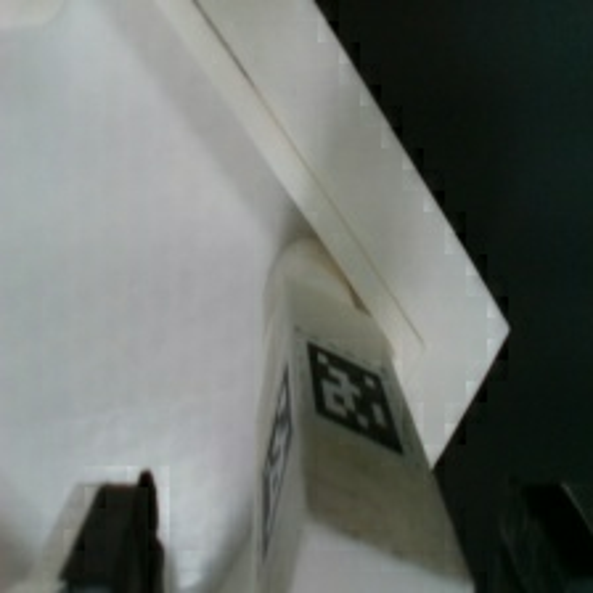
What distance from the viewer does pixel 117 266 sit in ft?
0.488

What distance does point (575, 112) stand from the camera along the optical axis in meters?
0.154

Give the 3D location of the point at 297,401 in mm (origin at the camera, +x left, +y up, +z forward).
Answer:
(1, -13, 86)

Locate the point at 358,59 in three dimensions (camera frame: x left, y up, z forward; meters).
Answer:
(-0.020, 0.045, 0.144)

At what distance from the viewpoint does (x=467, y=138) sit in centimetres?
15.2

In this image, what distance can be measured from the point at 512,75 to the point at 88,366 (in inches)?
6.48

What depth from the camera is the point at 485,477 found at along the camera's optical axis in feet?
0.593

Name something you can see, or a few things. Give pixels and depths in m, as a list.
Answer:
- leg (334,419): 0.086 m

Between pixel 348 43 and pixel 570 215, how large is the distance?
0.094 meters

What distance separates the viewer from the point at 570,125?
154 mm

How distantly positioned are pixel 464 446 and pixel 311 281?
0.088 meters

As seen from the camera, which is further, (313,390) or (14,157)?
(14,157)

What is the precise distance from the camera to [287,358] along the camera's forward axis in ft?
0.331

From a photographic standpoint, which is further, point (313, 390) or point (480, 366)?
point (480, 366)

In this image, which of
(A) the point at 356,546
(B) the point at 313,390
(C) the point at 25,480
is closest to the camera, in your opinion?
(A) the point at 356,546

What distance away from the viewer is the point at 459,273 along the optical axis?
0.431ft

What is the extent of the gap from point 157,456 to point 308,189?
90 millimetres

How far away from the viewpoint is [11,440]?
0.158 metres
